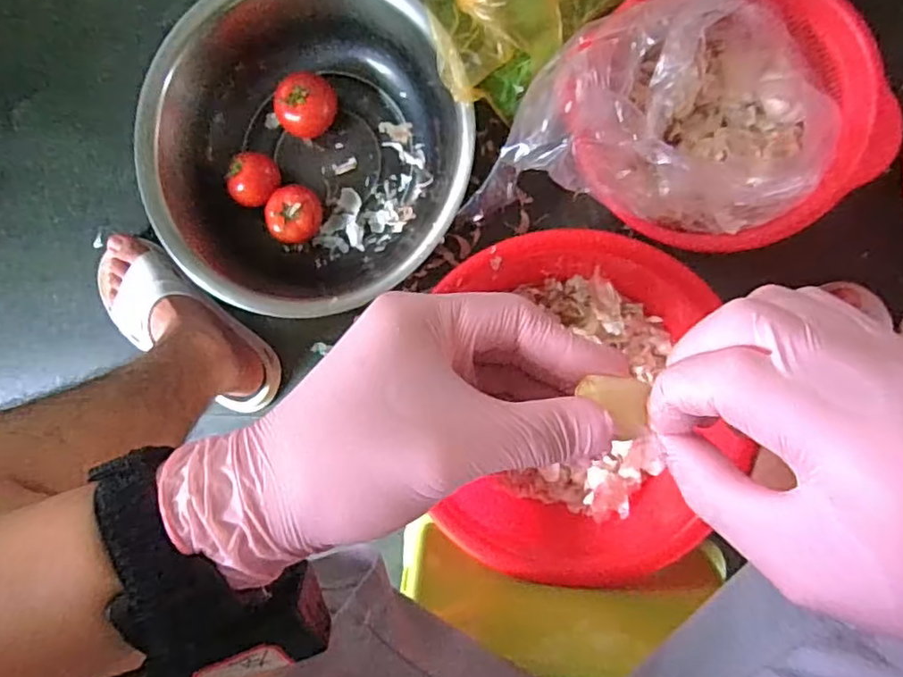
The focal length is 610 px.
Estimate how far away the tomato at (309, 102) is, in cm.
73.0
